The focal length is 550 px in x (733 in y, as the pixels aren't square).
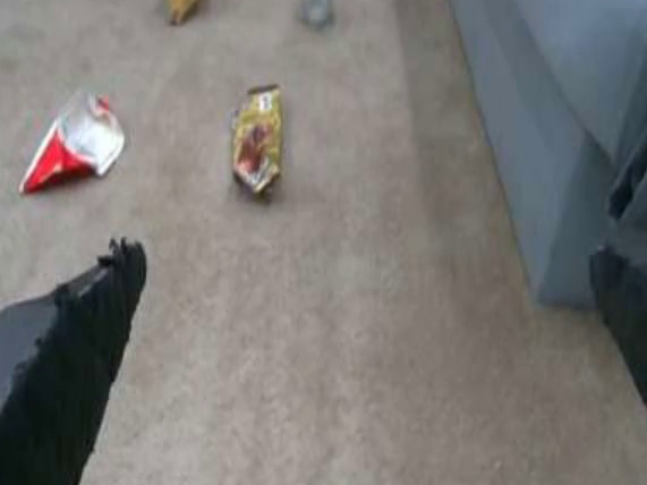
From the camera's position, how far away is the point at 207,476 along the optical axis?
1.595ft

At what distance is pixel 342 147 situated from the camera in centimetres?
80.2

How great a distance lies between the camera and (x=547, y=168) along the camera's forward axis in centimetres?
58.7

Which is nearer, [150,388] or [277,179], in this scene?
[150,388]

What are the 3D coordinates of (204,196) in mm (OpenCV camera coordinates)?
(-156, -45, 729)

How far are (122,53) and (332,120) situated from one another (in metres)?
0.393

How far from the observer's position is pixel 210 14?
1.067 metres

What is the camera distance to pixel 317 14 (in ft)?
3.337

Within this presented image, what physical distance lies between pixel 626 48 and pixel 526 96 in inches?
8.68

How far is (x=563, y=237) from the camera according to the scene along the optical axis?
56.4cm

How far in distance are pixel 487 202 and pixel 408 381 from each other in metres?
0.268

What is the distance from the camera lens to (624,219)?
0.457 meters

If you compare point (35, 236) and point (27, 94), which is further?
point (27, 94)

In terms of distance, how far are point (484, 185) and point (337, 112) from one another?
0.801 feet

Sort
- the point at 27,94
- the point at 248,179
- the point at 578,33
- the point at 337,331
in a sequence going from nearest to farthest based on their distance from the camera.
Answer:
the point at 578,33, the point at 337,331, the point at 248,179, the point at 27,94

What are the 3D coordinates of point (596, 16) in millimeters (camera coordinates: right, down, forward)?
(231, -143, 466)

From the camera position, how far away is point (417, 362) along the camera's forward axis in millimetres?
568

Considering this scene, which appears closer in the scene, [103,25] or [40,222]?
[40,222]

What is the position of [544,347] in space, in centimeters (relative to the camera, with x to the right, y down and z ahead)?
(23.6, 8.4, 58.1)

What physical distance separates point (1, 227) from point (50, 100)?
239 millimetres

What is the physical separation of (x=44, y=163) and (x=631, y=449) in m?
0.729

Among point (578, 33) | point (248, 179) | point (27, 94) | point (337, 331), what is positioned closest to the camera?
point (578, 33)

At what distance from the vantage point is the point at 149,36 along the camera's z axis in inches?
39.65
